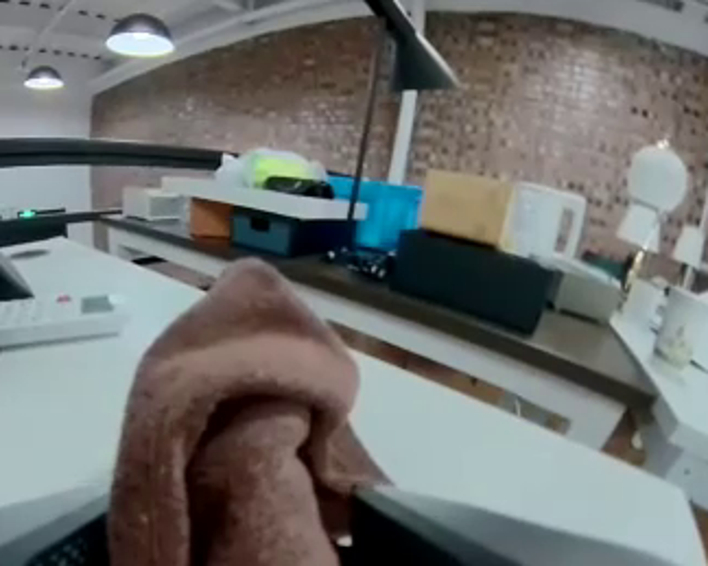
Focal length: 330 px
camera depth of the point at (462, 110)	2.4 m
farther item, the point at (488, 116) vs the point at (92, 42)	the point at (92, 42)
3D distance between the point at (488, 116) and the point at (348, 53)	1.2 m
more remote of the point at (427, 298) and the point at (175, 302)	the point at (427, 298)
the point at (12, 213) range from camera	3.6 m
